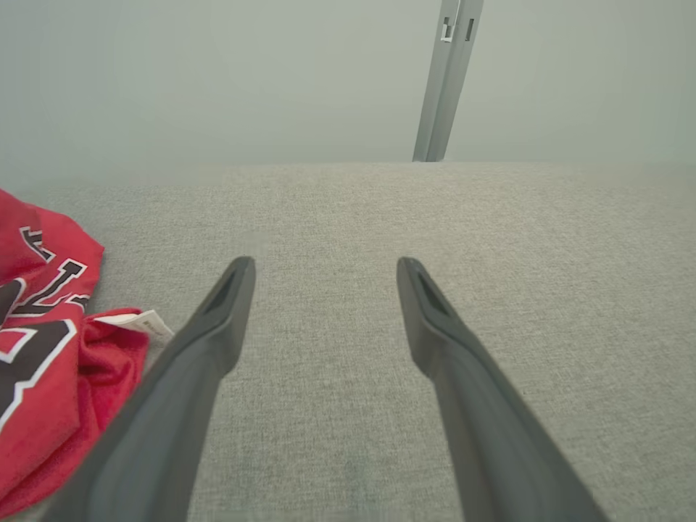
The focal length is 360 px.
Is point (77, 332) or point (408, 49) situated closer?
point (77, 332)

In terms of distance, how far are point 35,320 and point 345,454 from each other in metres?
0.166

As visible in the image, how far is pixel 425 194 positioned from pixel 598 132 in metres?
0.678

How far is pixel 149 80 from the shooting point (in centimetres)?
55.7

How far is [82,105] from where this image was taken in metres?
0.556

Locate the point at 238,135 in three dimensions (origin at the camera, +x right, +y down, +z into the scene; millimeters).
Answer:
(-208, -240, 646)

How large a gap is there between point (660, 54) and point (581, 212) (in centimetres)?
65.5

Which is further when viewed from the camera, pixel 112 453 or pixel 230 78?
pixel 230 78

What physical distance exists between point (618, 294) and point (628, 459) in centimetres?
12.2

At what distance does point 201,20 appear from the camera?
0.522 meters

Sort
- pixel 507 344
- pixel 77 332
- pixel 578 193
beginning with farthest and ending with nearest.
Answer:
pixel 578 193, pixel 507 344, pixel 77 332

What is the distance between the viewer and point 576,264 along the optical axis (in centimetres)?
27.9

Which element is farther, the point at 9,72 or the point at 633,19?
the point at 633,19

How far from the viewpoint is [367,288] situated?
0.241 meters

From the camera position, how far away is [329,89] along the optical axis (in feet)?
2.064

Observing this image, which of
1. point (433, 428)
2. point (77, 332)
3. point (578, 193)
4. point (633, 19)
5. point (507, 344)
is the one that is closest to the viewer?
point (77, 332)

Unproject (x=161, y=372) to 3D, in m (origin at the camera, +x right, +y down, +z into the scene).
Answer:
(-0.035, 0.021, 0.064)

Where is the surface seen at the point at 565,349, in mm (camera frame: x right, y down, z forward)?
(128, 52, 218)

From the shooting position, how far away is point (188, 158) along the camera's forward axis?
65.3 centimetres

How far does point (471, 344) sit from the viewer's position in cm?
7.8

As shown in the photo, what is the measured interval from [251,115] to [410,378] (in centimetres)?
58.6

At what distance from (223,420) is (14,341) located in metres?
0.097

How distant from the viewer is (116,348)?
0.170m
